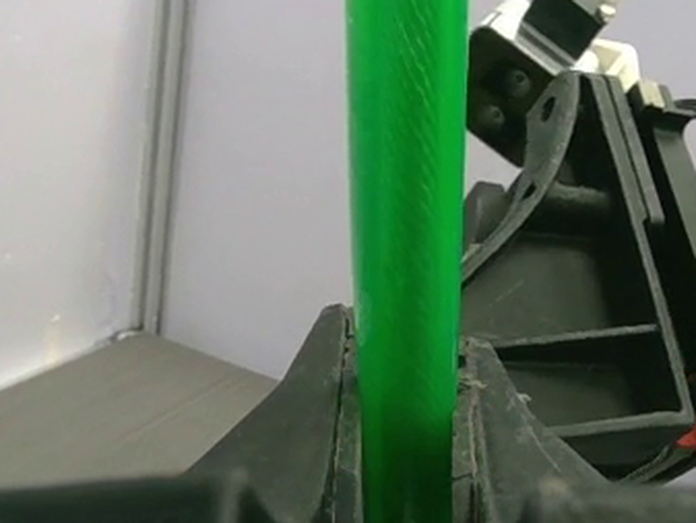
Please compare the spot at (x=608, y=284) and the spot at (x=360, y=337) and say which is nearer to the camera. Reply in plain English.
Closer: the spot at (x=360, y=337)

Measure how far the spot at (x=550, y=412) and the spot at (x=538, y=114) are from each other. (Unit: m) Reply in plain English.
Close to 0.086m.

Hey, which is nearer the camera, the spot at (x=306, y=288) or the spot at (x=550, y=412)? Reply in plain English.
The spot at (x=550, y=412) is closer to the camera.

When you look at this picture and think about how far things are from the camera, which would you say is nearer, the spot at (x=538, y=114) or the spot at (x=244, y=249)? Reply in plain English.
The spot at (x=538, y=114) is closer.

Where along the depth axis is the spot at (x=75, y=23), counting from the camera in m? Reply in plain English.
Roughly 0.887m.

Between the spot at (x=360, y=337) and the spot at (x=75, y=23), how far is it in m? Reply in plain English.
My estimate is 0.861m.

